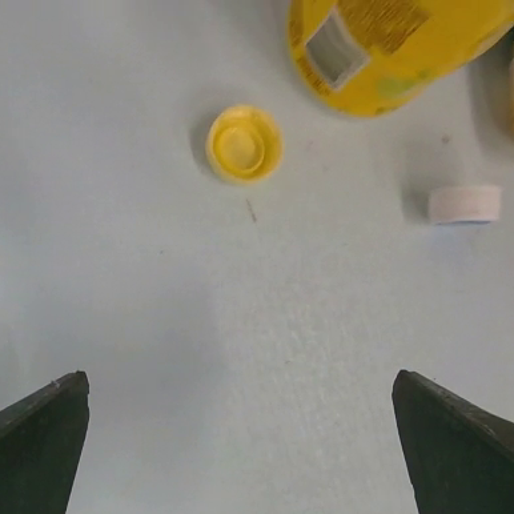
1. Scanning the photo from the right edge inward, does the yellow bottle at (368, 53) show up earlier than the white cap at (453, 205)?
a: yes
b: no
b: no
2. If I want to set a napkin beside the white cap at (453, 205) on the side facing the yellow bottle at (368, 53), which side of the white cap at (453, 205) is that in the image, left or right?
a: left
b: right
a: left
